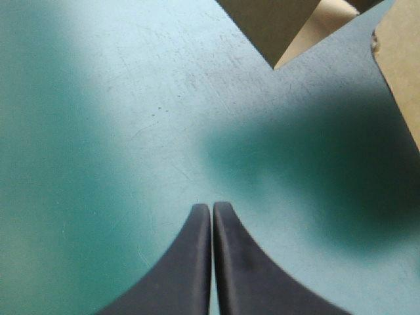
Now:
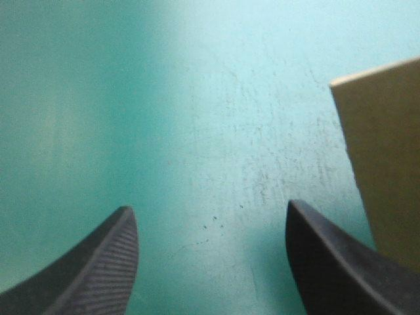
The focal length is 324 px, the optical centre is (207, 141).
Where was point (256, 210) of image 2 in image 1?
[191, 95]
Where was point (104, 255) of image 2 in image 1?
on the gripper
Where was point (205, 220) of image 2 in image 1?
[152, 111]
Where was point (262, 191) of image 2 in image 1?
[192, 83]
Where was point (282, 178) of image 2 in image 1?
[205, 72]
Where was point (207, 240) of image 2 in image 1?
[157, 121]
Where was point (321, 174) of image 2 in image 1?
[233, 63]
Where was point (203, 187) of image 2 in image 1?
[144, 93]
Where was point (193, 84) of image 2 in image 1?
[117, 41]
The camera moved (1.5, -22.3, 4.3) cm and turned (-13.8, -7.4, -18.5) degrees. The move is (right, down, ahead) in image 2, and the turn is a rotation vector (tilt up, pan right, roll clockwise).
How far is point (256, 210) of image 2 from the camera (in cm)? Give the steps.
Same point in image 1: (191, 95)
Lens distortion: small
With the camera's turn undone = (191, 95) rotated by (13.8, 7.4, 18.5) degrees = (262, 16)
Disparity in y = 16 - 210 = -194 px
Pixels from centre = 16 - 141 = -125 px
Depth = (focal length * move down - pixels from centre * move ahead) / disparity = (324 * (-22.3) - (-125) * 4.3) / (-194) = (-7225.2 - (-537.5)) / (-194) = -6687.7 / (-194) = 34.5 cm
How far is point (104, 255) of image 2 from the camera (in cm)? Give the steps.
Same point in image 1: it moves with the camera, so can't triangulate
Estimated depth ~ 8.8 cm
